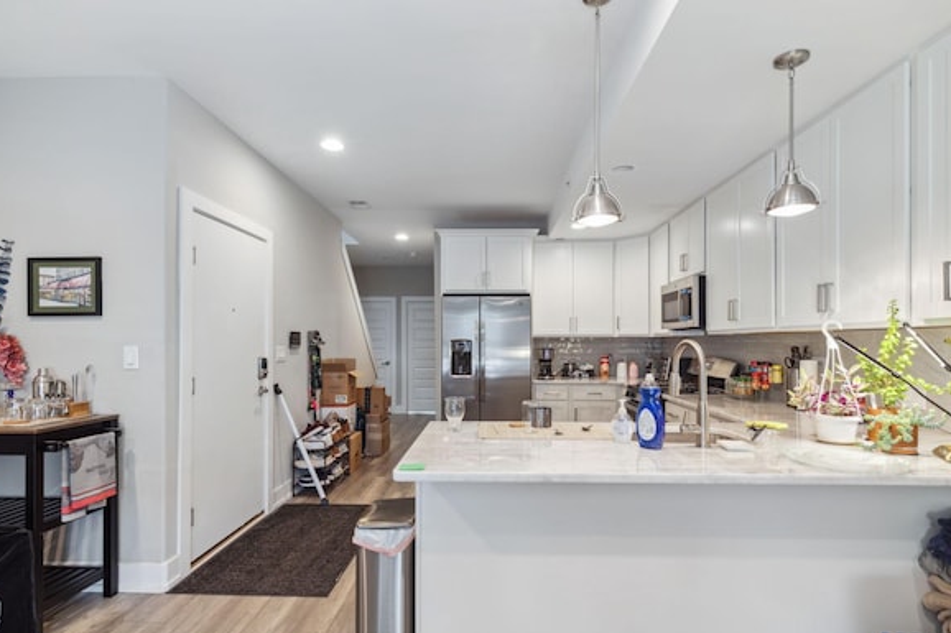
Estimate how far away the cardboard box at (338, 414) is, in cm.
498.4
